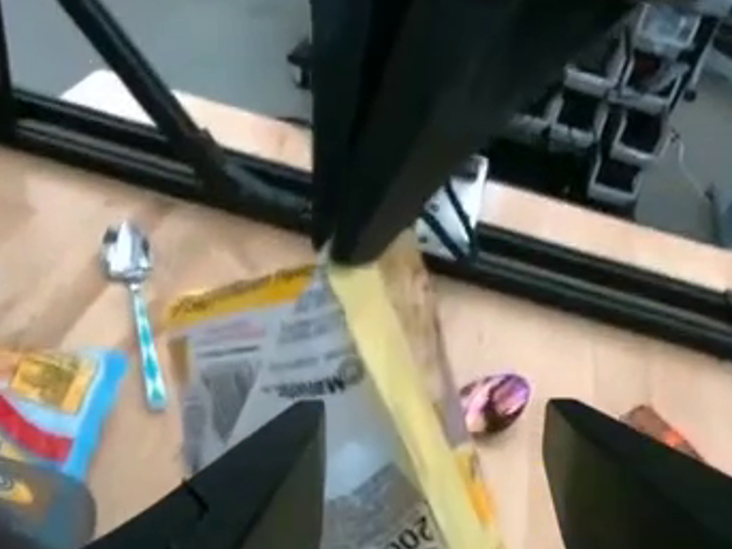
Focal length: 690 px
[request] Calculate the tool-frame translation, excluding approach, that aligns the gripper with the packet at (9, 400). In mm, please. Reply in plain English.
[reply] To line the gripper up with the packet at (9, 400) in its own frame, it should move 211 millimeters left and 127 millimeters down.
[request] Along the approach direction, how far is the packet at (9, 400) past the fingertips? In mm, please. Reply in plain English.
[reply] To be level with the packet at (9, 400), the gripper must still advance 244 millimeters.
